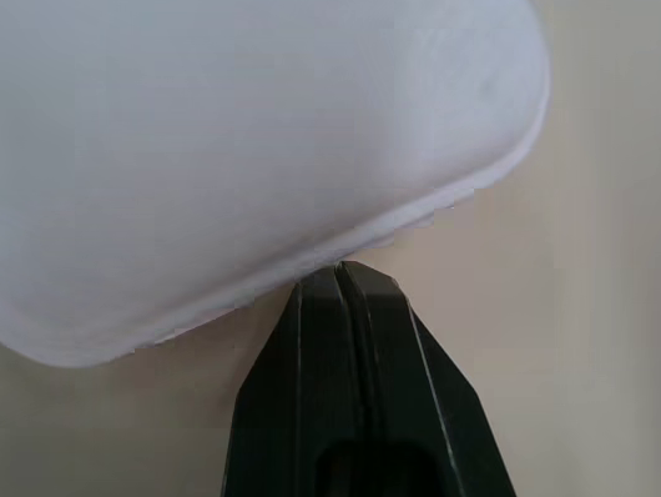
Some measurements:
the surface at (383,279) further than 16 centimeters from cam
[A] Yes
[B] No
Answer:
B
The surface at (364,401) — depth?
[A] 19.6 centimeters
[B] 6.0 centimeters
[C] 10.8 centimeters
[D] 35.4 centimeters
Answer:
B
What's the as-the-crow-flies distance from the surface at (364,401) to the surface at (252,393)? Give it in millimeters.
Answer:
14 millimeters.
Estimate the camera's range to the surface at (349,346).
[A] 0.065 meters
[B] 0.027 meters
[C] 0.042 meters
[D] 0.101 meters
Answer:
A
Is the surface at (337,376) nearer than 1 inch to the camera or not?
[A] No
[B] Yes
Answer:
A
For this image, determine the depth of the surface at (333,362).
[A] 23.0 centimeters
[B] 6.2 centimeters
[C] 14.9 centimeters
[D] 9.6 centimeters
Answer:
B
